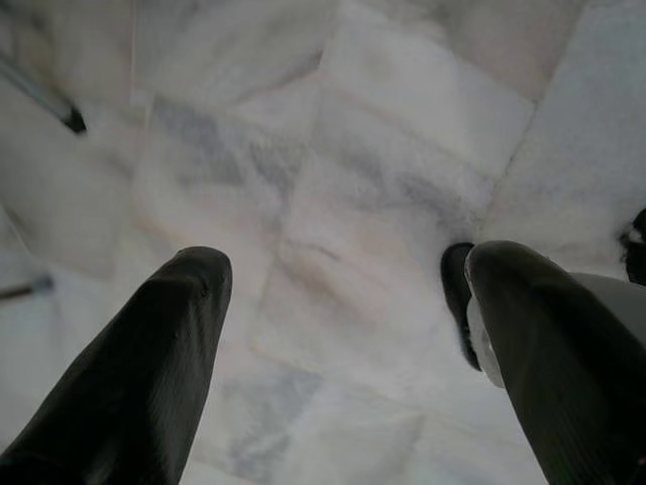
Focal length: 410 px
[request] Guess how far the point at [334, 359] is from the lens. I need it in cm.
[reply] 66.6 centimeters
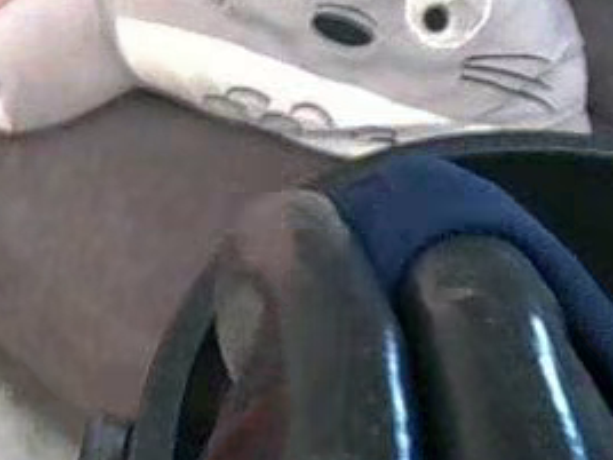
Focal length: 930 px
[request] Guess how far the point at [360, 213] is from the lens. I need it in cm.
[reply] 8.7 centimeters
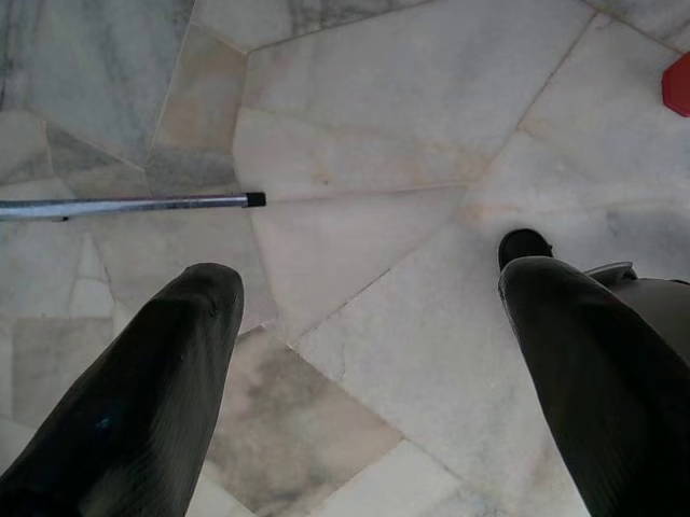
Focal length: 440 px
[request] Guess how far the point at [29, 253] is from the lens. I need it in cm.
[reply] 85.6 centimeters
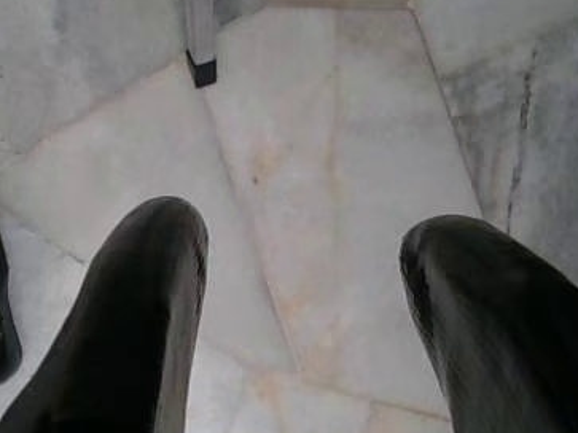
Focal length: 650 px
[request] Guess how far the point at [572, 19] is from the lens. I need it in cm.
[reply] 74.1 centimeters
